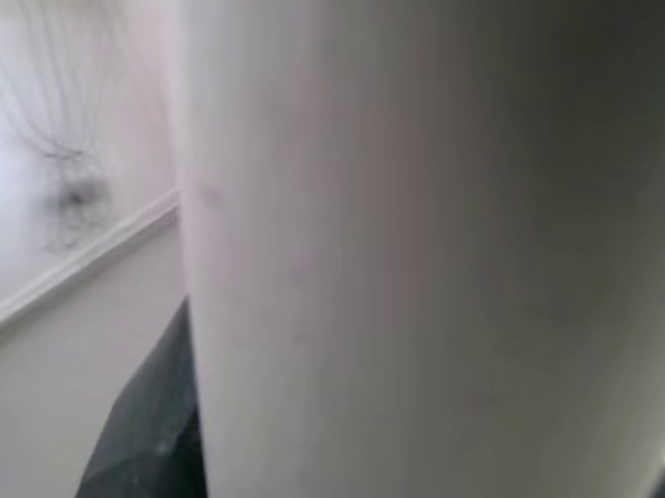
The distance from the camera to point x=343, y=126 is 5.1 centimeters.
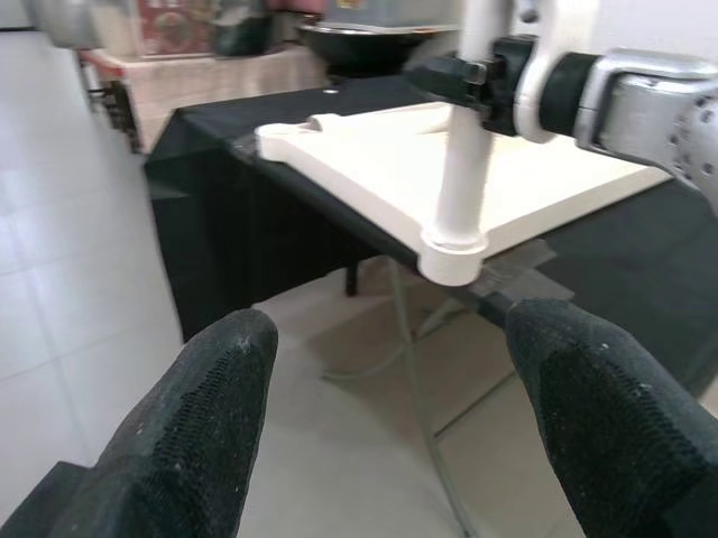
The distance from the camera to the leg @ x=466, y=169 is 35.2 centimeters.
